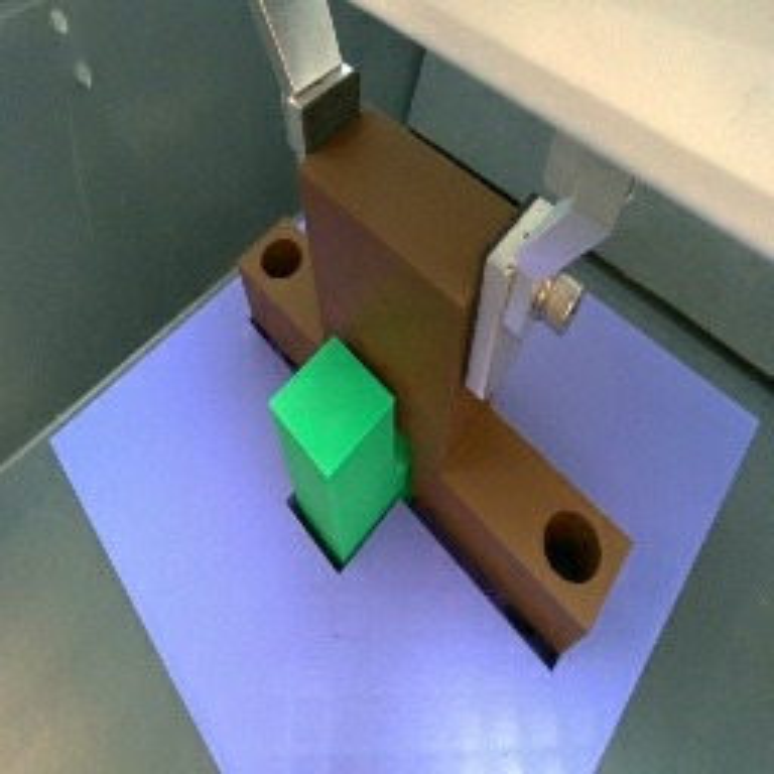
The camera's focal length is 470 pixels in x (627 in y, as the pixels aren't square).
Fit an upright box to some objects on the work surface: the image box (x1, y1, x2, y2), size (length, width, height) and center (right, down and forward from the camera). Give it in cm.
- green block: [269, 339, 411, 565], [3.6, 3.3, 5.3], [-1.6, 2.0, 17.7] cm

